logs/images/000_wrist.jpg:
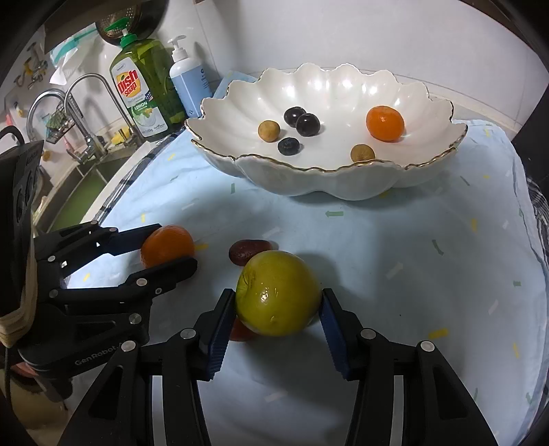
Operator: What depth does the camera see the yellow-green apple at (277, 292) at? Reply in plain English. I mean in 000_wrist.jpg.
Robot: The distance from the camera to the yellow-green apple at (277, 292) comes out to 9.4cm.
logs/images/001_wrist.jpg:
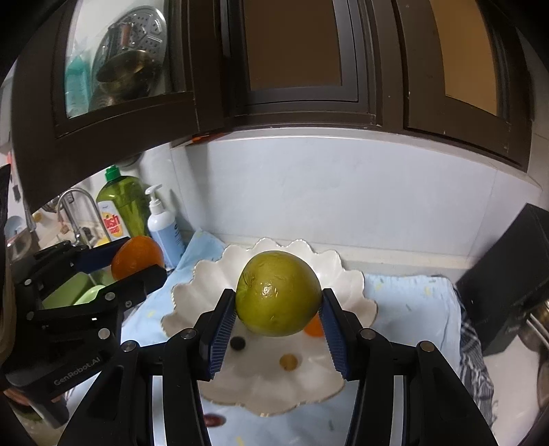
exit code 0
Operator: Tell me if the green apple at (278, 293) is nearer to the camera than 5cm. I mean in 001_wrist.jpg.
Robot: no
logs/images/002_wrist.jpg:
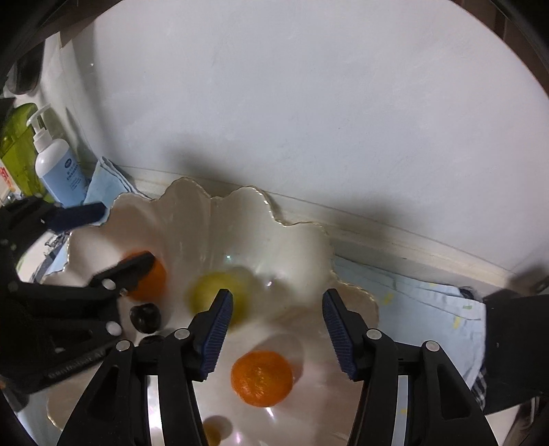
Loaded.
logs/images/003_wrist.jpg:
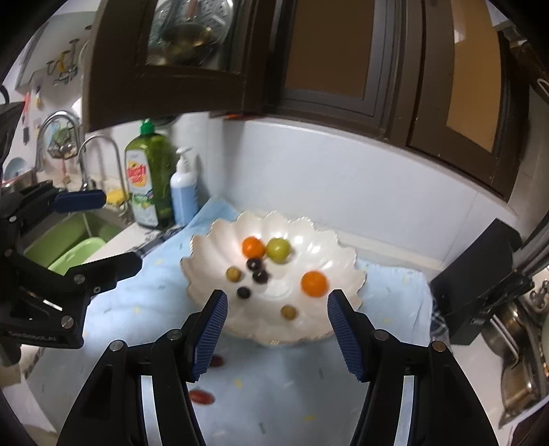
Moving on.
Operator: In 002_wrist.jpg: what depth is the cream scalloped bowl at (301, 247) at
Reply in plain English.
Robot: The distance from the camera to the cream scalloped bowl at (301, 247) comes out to 15.2cm.
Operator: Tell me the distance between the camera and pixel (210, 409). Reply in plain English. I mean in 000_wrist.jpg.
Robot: In camera coordinates, pixel (210, 409) has a depth of 9.7cm.
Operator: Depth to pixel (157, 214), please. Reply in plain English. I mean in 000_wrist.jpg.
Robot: Pixel (157, 214) lies at roughly 20.3cm from the camera.
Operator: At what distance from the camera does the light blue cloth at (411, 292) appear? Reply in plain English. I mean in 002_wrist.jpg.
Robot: The camera is separated from the light blue cloth at (411, 292) by 18.5cm.
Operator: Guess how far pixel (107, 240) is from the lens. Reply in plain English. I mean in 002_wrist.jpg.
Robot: The distance between the lens and pixel (107, 240) is 15.1cm.
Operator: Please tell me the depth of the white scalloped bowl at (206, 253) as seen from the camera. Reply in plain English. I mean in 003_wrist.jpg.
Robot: The depth of the white scalloped bowl at (206, 253) is 34.8cm.
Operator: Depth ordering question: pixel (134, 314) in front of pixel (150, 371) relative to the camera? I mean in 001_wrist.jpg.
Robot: no
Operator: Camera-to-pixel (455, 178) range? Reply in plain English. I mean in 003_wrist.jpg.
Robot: Along the camera's viewing axis, pixel (455, 178) is 29.9cm out.
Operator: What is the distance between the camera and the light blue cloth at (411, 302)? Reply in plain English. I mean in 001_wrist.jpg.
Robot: The picture puts the light blue cloth at (411, 302) at a depth of 28.7cm.
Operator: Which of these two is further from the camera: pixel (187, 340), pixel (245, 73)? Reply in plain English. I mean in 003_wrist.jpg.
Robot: Given pixel (187, 340) and pixel (245, 73), the farther one from the lens is pixel (245, 73).
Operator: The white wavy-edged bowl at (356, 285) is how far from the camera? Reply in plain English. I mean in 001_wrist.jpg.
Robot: The white wavy-edged bowl at (356, 285) is at a depth of 28.1cm.
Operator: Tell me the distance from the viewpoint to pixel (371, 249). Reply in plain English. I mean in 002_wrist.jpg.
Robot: The depth of pixel (371, 249) is 18.1cm.
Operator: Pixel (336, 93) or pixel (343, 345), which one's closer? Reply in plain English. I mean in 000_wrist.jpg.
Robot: Comparing pixel (343, 345) with pixel (336, 93), the nearer to the camera is pixel (343, 345).
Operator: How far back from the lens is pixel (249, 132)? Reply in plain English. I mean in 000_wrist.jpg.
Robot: In camera coordinates, pixel (249, 132) has a depth of 23.9cm.
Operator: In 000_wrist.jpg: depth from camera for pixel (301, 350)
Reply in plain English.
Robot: Along the camera's viewing axis, pixel (301, 350) is 11.3cm out.
